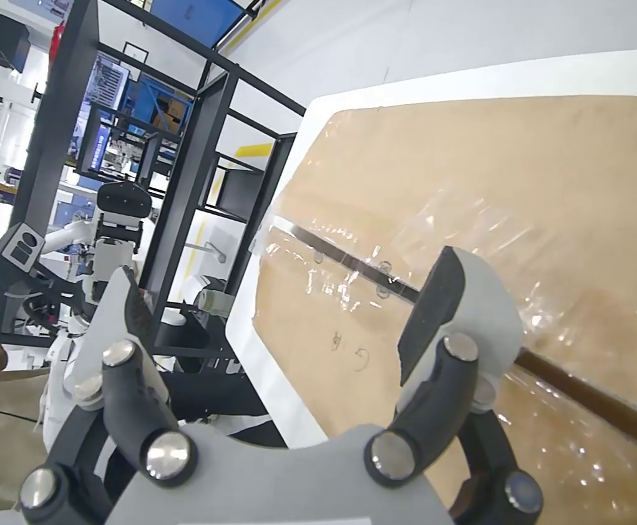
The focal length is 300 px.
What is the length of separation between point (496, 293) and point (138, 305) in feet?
0.346

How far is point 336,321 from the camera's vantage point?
22.5 cm

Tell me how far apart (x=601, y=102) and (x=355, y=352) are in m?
0.186

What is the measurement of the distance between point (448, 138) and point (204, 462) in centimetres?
20.2

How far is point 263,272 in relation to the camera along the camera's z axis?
0.318 m

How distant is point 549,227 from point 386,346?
0.343 ft

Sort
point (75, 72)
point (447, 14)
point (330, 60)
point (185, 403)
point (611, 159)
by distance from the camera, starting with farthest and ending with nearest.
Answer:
1. point (330, 60)
2. point (447, 14)
3. point (185, 403)
4. point (75, 72)
5. point (611, 159)

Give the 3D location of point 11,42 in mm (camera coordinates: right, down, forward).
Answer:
(-3269, -2328, 2574)

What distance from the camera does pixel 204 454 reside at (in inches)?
2.49

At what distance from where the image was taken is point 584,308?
12.1 centimetres

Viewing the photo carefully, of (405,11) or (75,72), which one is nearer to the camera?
(75,72)

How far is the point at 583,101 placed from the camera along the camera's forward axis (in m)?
0.138

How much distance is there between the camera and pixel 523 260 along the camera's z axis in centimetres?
14.3

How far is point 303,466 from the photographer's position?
0.064 metres

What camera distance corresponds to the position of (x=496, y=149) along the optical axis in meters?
0.166

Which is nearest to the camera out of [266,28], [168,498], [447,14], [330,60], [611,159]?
[168,498]

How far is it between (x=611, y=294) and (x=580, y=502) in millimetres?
75

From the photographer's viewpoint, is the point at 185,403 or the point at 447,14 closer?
the point at 185,403

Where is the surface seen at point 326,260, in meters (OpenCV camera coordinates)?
(0.004, 0.002, 0.242)

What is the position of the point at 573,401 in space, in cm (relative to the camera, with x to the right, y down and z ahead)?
(9.5, 5.2, 12.0)

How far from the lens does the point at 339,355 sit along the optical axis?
0.721 ft

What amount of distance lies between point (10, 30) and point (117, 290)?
4.676 meters

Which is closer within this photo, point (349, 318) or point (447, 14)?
point (349, 318)
